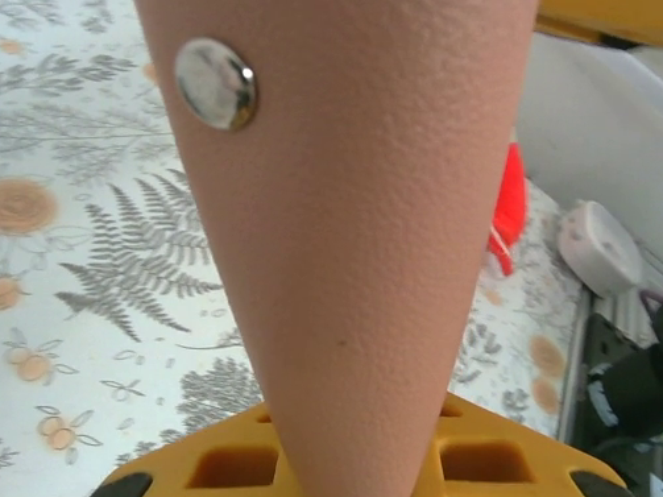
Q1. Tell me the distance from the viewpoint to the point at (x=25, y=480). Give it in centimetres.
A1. about 22.8 centimetres

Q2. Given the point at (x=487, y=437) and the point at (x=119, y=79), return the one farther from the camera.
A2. the point at (x=119, y=79)

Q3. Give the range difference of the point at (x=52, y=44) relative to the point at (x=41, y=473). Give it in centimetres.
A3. about 15.0 centimetres

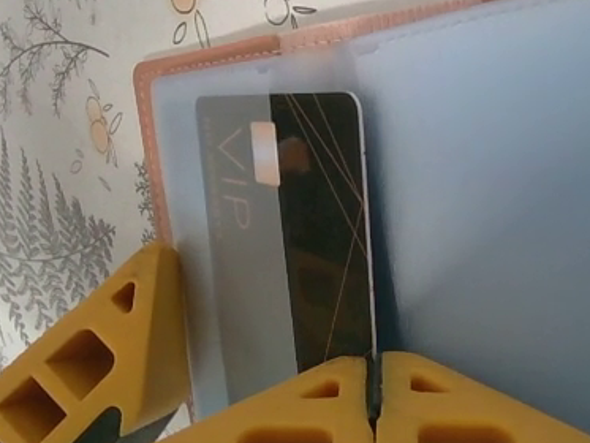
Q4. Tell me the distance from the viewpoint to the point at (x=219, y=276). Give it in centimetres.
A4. about 14.1 centimetres

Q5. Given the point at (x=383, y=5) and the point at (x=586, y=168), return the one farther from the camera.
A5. the point at (x=383, y=5)

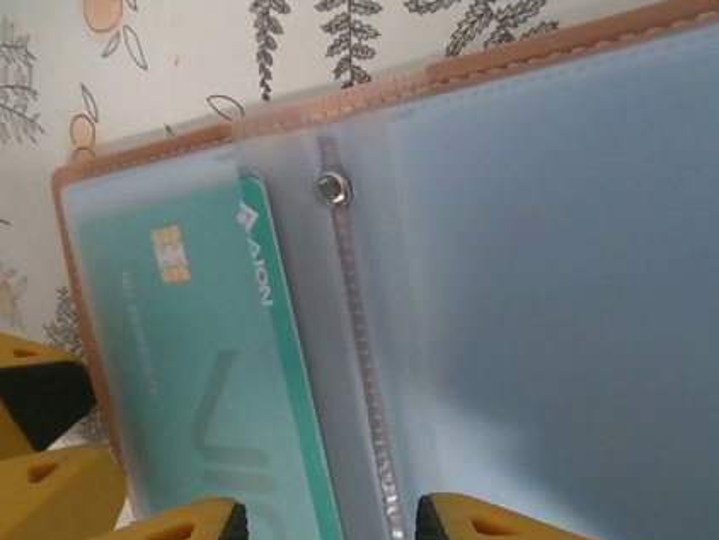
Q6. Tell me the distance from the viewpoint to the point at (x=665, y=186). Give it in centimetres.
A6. about 8.8 centimetres

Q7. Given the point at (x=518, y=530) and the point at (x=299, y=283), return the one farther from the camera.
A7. the point at (x=299, y=283)

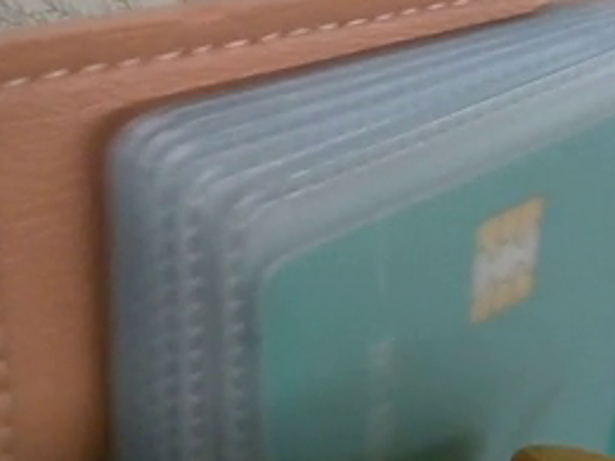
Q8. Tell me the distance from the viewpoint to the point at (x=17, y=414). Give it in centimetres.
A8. about 7.4 centimetres

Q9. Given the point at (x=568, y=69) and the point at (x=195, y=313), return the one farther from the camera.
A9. the point at (x=568, y=69)

